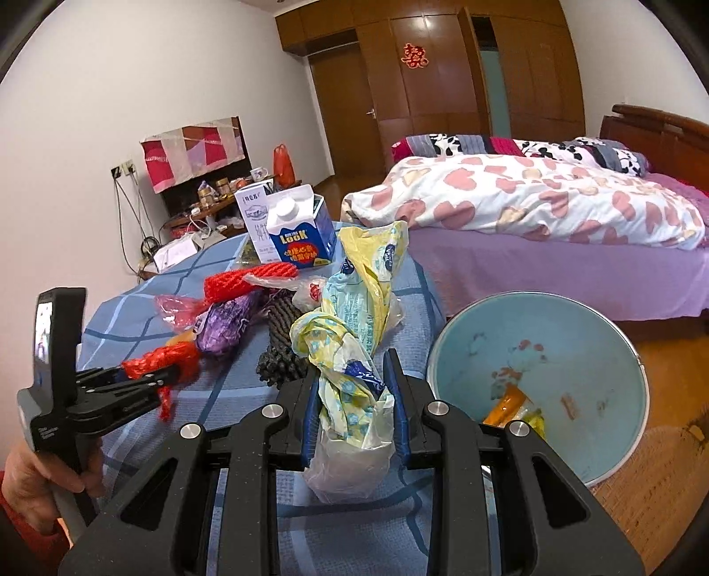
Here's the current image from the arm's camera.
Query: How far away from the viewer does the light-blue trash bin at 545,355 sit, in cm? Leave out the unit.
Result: 27.4
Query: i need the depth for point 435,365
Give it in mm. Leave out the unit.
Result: 215
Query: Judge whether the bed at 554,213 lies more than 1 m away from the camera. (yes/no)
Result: No
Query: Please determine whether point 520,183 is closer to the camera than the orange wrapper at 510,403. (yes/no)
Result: No
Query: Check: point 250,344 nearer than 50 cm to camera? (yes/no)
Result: Yes
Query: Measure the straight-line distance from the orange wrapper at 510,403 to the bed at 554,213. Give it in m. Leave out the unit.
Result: 0.571
